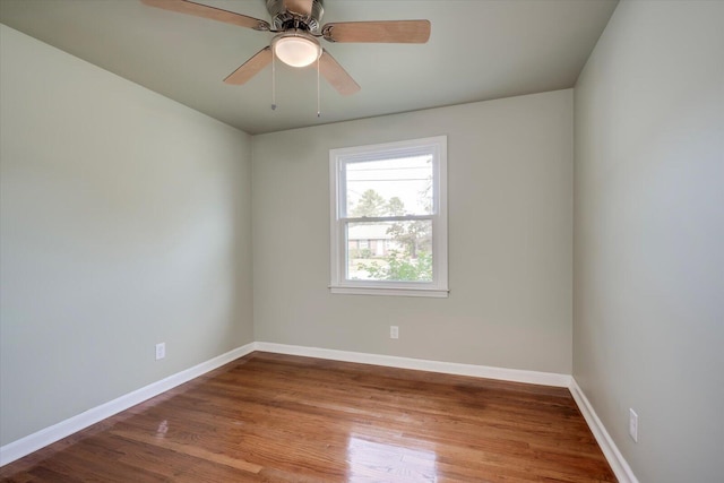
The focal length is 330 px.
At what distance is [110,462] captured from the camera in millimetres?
1871

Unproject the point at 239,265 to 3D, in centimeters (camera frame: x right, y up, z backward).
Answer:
(-134, -26, -363)

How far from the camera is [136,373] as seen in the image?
2.55 metres

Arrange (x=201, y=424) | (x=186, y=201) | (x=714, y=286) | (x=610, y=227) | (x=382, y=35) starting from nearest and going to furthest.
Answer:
(x=714, y=286) → (x=382, y=35) → (x=610, y=227) → (x=201, y=424) → (x=186, y=201)

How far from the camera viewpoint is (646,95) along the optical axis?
4.73 ft

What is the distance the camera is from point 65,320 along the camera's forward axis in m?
2.13

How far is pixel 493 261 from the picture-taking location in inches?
115

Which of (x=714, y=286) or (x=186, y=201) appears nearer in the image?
(x=714, y=286)

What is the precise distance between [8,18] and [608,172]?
11.2 ft

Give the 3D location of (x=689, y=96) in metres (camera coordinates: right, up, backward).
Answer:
(1.13, 0.50, -1.15)

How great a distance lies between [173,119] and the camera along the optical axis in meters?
2.86

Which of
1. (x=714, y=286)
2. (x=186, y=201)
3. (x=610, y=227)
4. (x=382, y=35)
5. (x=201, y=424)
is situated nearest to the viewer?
(x=714, y=286)

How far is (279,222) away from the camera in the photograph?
369 centimetres

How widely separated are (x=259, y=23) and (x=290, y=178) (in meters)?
2.16

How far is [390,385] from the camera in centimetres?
285

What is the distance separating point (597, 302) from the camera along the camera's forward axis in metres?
2.07

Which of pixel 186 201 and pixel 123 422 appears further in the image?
pixel 186 201

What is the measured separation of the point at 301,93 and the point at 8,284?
2250mm

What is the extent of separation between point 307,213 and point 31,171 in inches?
82.8

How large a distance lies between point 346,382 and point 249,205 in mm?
2184

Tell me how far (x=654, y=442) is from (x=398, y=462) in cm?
117

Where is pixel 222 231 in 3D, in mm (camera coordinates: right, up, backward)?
(-1422, 104, -3395)

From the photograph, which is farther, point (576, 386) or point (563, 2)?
point (576, 386)
